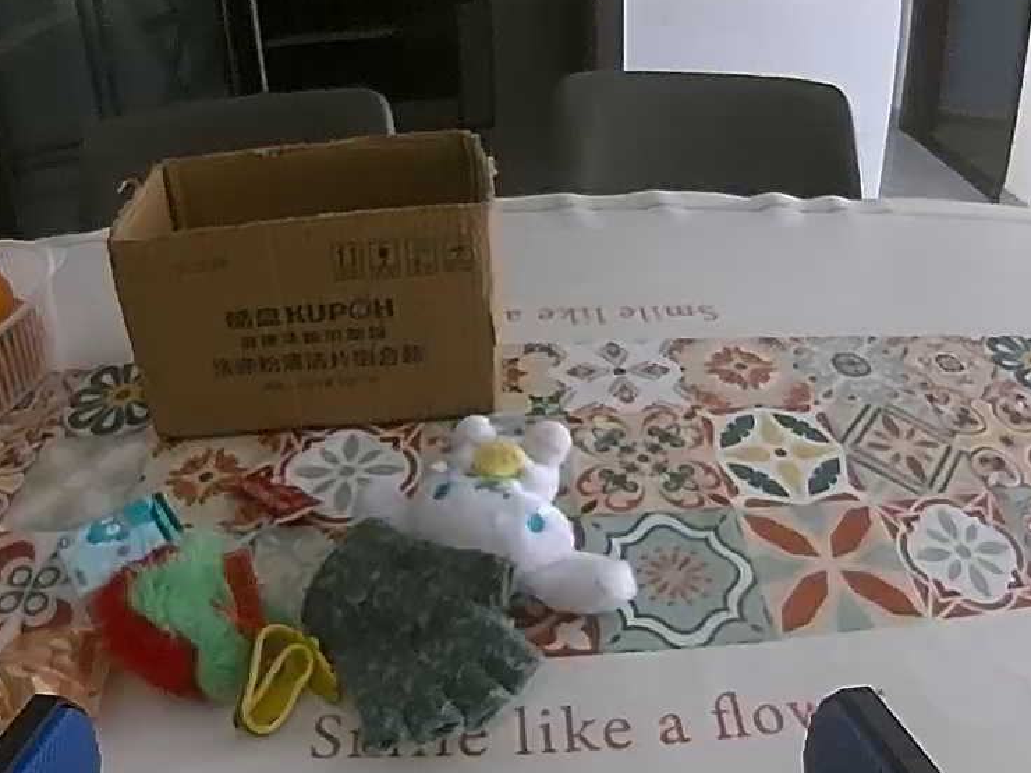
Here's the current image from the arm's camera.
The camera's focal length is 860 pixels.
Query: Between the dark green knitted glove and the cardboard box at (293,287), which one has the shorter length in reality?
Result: the dark green knitted glove
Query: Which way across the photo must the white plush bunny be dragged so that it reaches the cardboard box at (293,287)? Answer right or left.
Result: left
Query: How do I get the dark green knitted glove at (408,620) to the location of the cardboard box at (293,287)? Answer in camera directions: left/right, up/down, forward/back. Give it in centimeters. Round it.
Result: left: 7 centimeters; up: 17 centimeters; forward: 11 centimeters
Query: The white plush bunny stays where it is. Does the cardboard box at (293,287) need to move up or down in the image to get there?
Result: down
